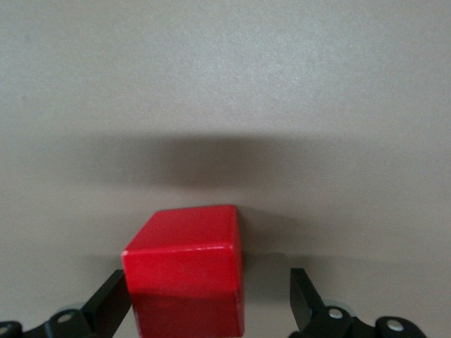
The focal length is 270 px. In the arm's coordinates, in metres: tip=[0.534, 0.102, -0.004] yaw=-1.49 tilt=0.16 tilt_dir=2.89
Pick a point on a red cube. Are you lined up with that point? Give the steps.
Red cube: at (184, 280)
Going straight down, the gripper lands at: (210, 275)
Offset right in the image ~ -0.006 m
Offset up in the image ~ 0.026 m
Image right, in the arm's axes = (cos(yaw), sin(yaw)) = (cos(-1.49), sin(-1.49)) = (0.081, -0.997)
Image up, in the arm's axes = (-sin(yaw), cos(yaw)) = (0.997, 0.081)
Move = offset right * image right + offset up * image up = -0.006 * (0.081, -0.997) + 0.026 * (0.997, 0.081) = (0.025, 0.008) m
Target = tip + move = (0.534, 0.102) + (0.025, 0.008) = (0.559, 0.110) m
Length of the move = sqrt(0.025**2 + 0.008**2) = 0.026 m
Lined up (within 0.02 m)? 0.026 >= 0.02, so no
